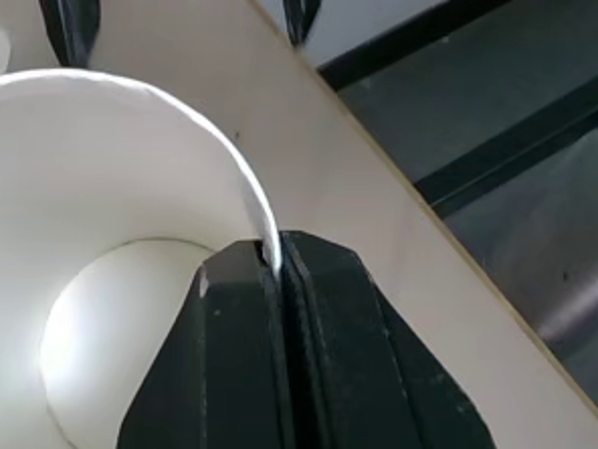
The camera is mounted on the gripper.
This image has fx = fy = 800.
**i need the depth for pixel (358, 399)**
68 millimeters

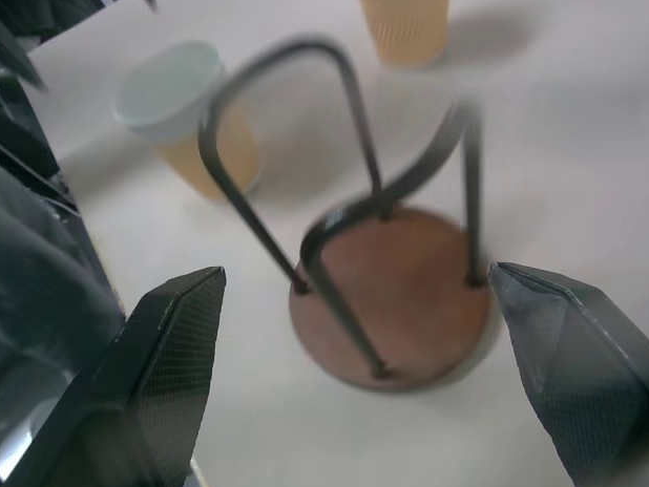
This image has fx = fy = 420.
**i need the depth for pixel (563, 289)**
75 millimeters

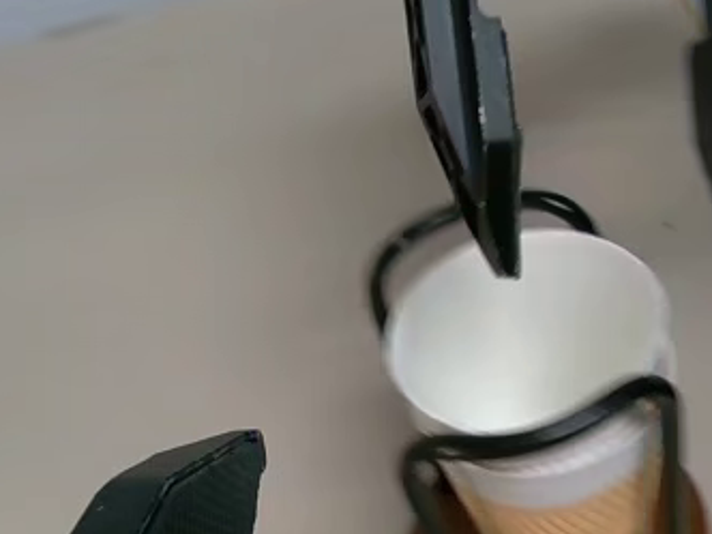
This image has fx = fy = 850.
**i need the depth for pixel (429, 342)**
243 millimeters

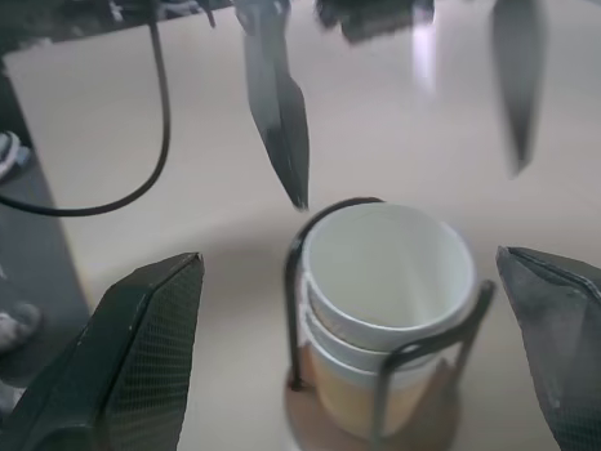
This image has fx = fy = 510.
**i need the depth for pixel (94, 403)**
59 millimeters

